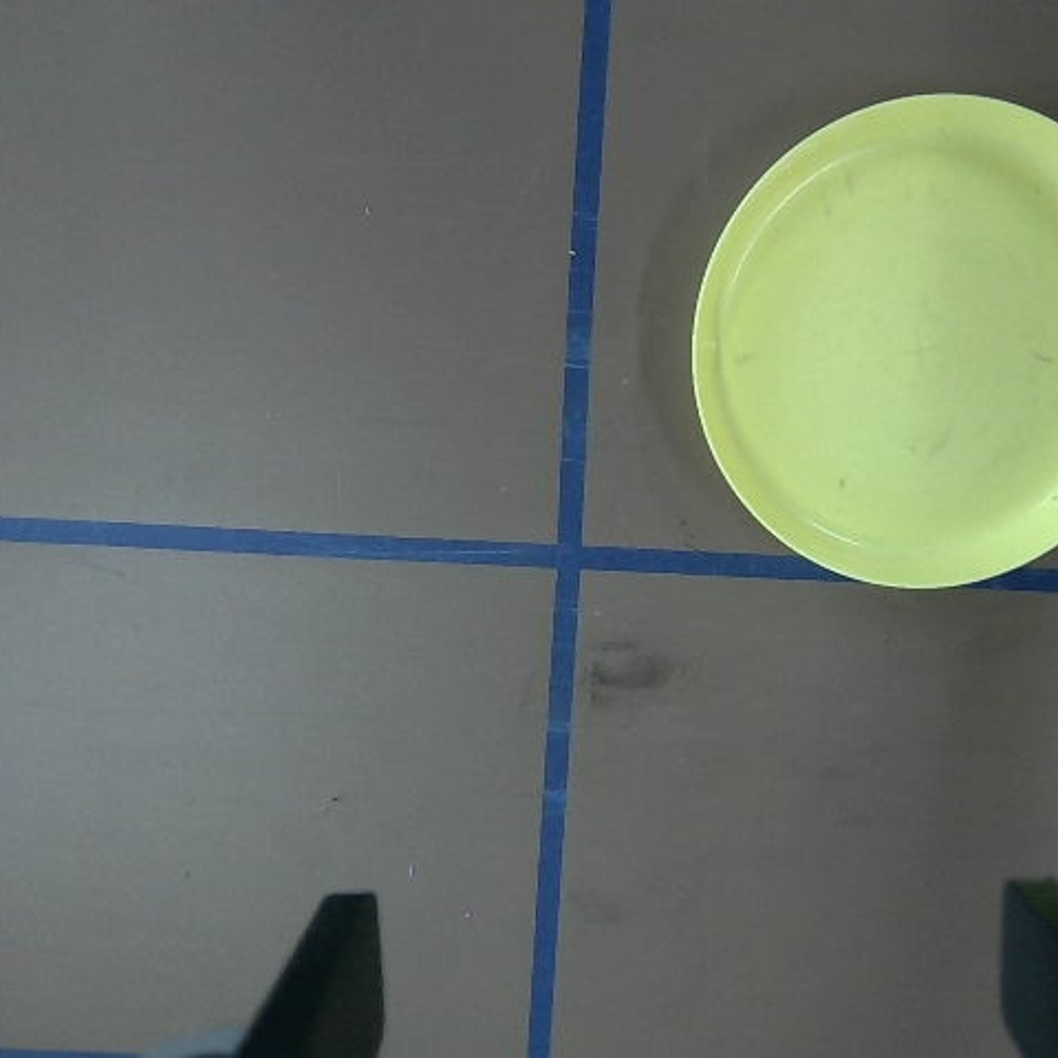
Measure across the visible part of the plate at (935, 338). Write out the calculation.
Actual span: about 18.6 cm
Edges: (932, 95), (932, 587)
Span in the image = 587 - 95 = 492 px
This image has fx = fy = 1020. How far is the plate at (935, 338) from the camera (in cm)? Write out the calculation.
Depth = focal length * actual span / span in the image = 1020 * 18.6 / 492 = 38.6 cm
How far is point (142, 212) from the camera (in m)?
0.386
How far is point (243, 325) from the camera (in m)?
0.395
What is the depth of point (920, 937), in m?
0.451
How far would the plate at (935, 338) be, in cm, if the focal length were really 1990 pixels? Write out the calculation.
Depth = focal length * actual span / span in the image = 1990 * 18.6 / 492 = 75.2 cm
